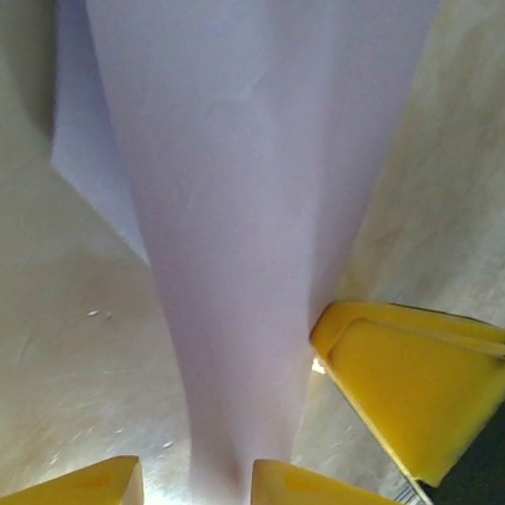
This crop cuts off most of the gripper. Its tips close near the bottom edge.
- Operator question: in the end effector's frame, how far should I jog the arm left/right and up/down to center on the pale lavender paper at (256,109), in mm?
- 10 mm right / 65 mm up
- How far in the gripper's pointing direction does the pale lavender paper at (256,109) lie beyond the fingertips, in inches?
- 1.0 in
